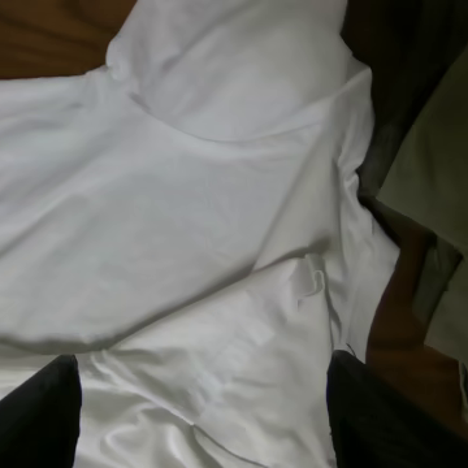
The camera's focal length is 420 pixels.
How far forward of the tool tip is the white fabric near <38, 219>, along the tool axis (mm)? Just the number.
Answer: 234
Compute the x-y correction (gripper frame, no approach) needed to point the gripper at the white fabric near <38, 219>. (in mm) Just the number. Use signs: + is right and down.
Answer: [-129, 58]
